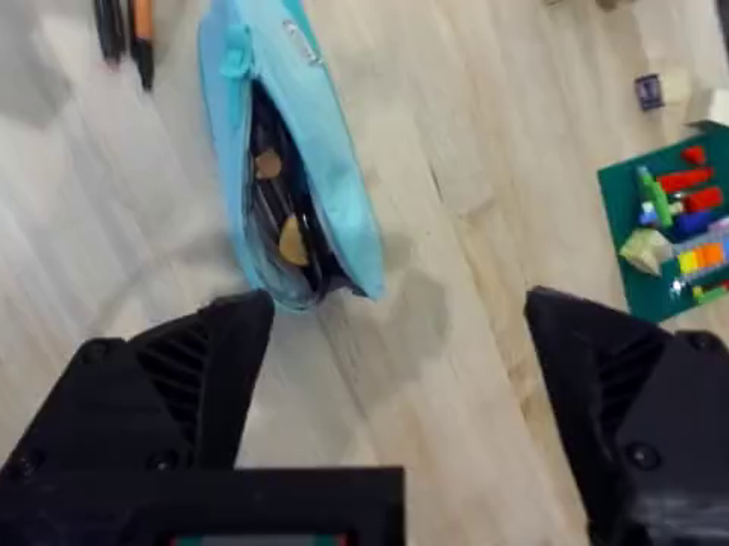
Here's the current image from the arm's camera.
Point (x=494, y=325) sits 49 cm from the camera.
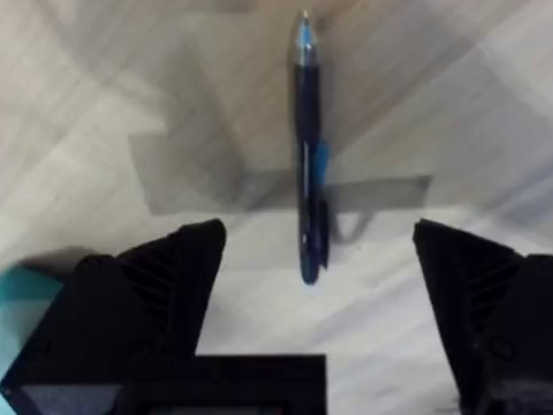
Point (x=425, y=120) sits 19 cm from the camera.
